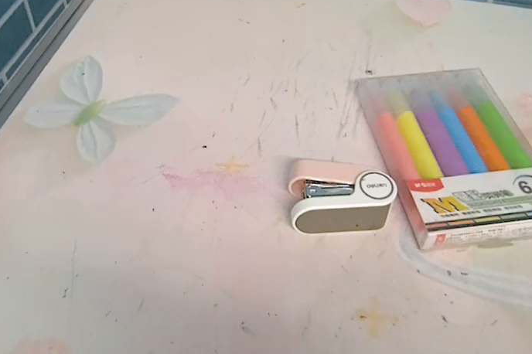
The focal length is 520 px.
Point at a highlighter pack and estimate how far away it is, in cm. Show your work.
Location: (466, 157)
Edge pixels: (432, 72), (502, 242)
Apparent span = √((502 − 432)² + (242 − 72)²) = 184 px
Physical span ≈ 13.9 cm
Distance from the camera = focal length × physical span ÷ apparent span = 520 × 13.9 ÷ 184 = 39.3 cm
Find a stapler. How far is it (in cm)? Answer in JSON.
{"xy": [342, 199], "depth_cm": 32.6}
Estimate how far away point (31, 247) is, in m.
0.34
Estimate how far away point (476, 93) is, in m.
0.41
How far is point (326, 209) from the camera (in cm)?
32.4
